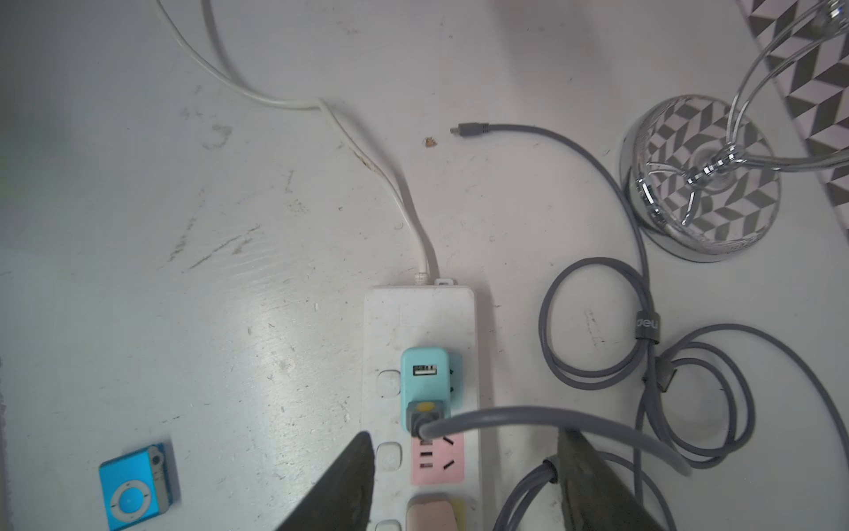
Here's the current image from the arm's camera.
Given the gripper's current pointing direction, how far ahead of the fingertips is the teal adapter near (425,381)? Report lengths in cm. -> 6.6 centimeters
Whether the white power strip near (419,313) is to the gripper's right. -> no
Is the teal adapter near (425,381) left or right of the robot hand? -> left
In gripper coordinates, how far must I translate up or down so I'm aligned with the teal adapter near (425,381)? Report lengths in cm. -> down: 4.0 centimeters
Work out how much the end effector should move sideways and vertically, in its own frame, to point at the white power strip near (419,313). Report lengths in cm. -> left: 1.7 centimeters; down: 2.7 centimeters
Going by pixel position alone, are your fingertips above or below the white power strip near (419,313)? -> below
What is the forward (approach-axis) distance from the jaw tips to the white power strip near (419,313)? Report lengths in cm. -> 11.3 centimeters
